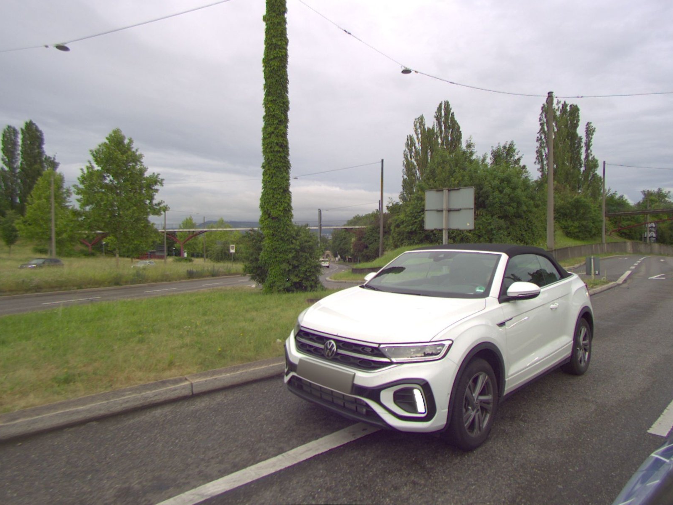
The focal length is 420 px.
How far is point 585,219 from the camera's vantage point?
4782 centimetres

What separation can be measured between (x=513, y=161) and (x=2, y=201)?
89.6m

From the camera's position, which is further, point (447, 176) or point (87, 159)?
point (447, 176)

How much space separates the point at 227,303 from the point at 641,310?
998 cm

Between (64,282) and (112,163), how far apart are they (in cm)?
1124

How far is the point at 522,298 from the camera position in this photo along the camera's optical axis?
3870mm

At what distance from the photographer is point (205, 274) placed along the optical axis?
36415 millimetres

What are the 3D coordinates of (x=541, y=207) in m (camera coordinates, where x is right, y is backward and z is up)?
(17.35, -35.76, 3.66)

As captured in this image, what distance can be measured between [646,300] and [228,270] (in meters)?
35.6

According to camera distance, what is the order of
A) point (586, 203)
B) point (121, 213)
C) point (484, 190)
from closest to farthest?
point (121, 213) → point (484, 190) → point (586, 203)

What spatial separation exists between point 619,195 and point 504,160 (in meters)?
55.0

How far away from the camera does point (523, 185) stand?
34.9 meters

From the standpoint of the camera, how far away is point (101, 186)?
31.3m

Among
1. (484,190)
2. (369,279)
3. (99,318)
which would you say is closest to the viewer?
(369,279)

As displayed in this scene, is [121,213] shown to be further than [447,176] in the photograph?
No

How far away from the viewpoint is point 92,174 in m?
28.8

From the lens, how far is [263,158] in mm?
15815

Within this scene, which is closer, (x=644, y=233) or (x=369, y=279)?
(x=369, y=279)

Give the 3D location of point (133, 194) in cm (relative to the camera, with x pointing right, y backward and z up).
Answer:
(-1568, -3190, 431)

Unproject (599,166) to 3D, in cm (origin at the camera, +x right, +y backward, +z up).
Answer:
(4191, -6733, 1317)

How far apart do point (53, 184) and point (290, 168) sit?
157 ft

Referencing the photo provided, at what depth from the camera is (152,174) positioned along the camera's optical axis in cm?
3148

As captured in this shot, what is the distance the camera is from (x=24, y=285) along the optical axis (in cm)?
1959
